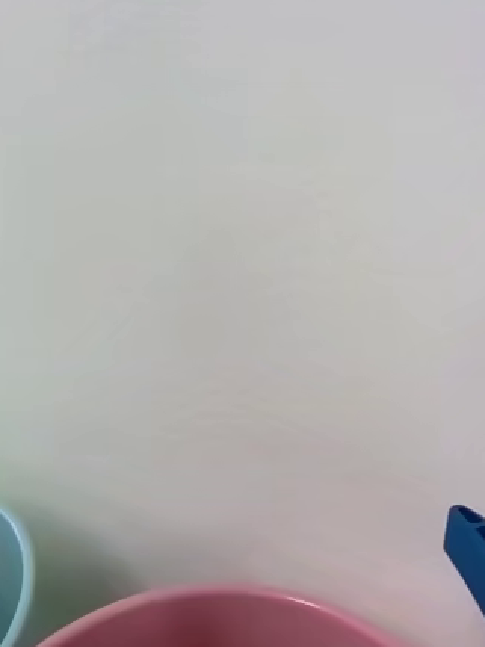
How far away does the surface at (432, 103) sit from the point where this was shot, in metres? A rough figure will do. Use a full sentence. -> The surface at (432, 103) lies at roughly 0.21 metres from the camera.
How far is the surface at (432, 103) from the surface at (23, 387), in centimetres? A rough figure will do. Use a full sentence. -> Measured in 3D, the distance from the surface at (432, 103) to the surface at (23, 387) is 23 centimetres.
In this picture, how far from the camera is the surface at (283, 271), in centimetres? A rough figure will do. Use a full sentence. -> The distance between the lens and the surface at (283, 271) is 25 centimetres.
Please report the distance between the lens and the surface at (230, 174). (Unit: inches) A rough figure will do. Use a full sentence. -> In this image, the depth of the surface at (230, 174) is roughly 9 inches.
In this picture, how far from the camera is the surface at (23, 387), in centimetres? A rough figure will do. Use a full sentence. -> Along the camera's viewing axis, the surface at (23, 387) is 31 centimetres out.
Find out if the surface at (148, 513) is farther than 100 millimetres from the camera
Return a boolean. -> true
